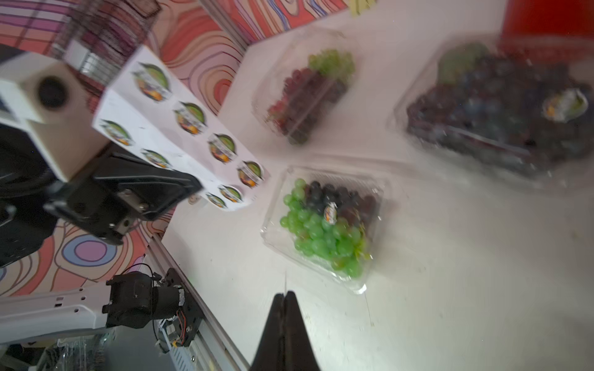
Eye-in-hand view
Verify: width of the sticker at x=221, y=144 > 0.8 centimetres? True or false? true
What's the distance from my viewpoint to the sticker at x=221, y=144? 0.158 metres
